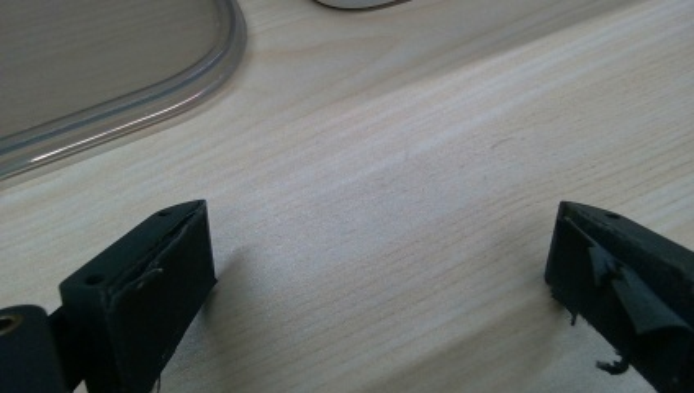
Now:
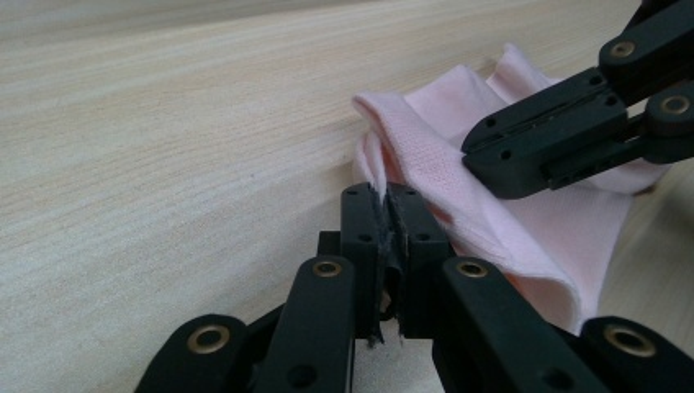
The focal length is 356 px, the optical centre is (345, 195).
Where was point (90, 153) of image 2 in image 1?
[446, 206]
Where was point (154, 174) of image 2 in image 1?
[508, 229]
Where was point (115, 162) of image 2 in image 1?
[470, 217]
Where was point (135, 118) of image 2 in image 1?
[473, 167]
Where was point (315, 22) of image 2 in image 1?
[624, 27]
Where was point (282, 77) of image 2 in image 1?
[606, 106]
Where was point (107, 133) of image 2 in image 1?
[454, 185]
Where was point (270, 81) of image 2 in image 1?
[594, 111]
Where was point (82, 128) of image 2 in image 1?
[433, 180]
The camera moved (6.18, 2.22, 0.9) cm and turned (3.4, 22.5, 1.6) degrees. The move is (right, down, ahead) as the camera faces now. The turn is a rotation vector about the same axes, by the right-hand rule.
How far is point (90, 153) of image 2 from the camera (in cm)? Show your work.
In image 1: (446, 206)
Lens distortion: small
With the camera's turn undone = (446, 206) rotated by (-3.4, -22.5, -1.6) degrees = (304, 226)
Shift in x = 304 − 90 = 214 px
Pixels from centre = 304 − 345 = -41 px
Depth = (focal length × move right − pixels from centre × move ahead) / shift = (356 × 6.18 − (-41) × 0.9) / 214 = (2200.08 − (-36.9)) / 214 = 2236.98 / 214 = 10.5 cm
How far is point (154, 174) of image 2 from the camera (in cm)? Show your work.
In image 1: (508, 229)
Lens distortion: small
With the camera's turn undone = (508, 229) rotated by (-3.4, -22.5, -1.6) degrees = (360, 244)
Shift in x = 360 − 154 = 206 px
Pixels from centre = 360 − 345 = 15 px
Depth = (focal length × move right − pixels from centre × move ahead) / shift = (356 × 6.18 − 15 × 0.9) / 206 = (2200.08 − 13.5) / 206 = 2186.58 / 206 = 10.6 cm
